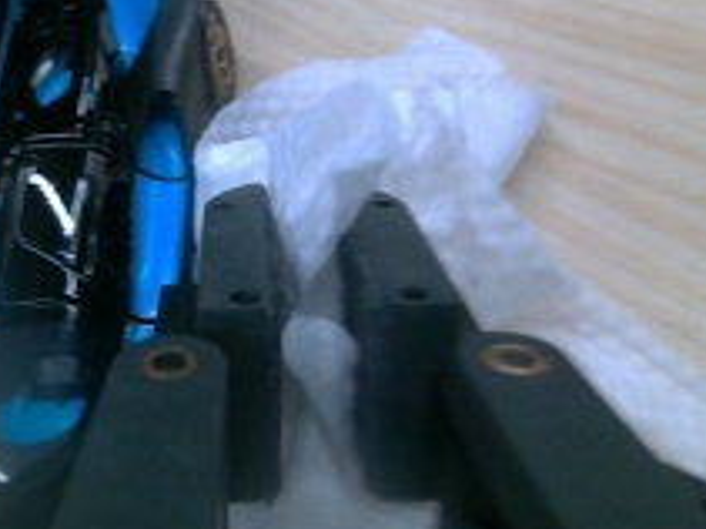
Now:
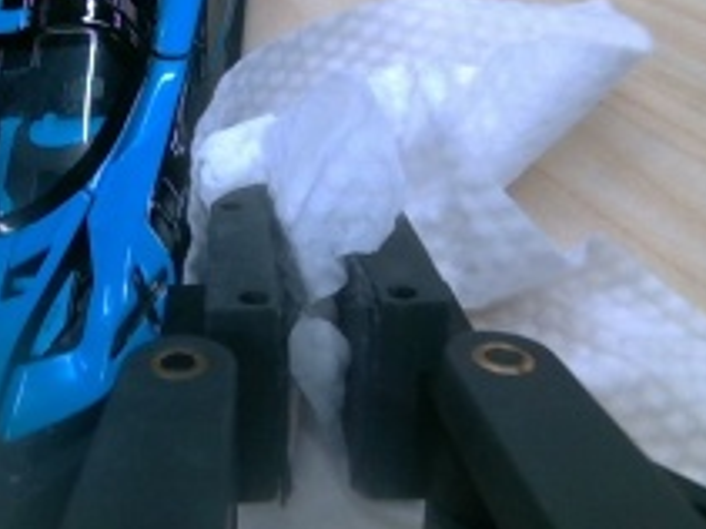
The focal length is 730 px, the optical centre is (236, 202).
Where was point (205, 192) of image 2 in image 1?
hidden
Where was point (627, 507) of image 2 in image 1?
on the gripper
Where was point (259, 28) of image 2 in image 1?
hidden
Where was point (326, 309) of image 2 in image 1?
moved
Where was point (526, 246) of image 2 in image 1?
moved
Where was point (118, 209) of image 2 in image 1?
out of view
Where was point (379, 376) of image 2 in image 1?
on the gripper
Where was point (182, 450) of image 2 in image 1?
on the gripper
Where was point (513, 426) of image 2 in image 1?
on the gripper
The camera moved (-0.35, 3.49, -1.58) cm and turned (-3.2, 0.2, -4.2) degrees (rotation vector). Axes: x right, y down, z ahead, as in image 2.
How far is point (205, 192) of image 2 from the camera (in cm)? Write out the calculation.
In image 1: hidden, so can't triangulate
Estimated depth: about 10.1 cm
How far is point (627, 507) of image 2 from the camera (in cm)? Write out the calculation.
In image 1: it moves with the camera, so can't triangulate
Estimated depth: about 5.0 cm
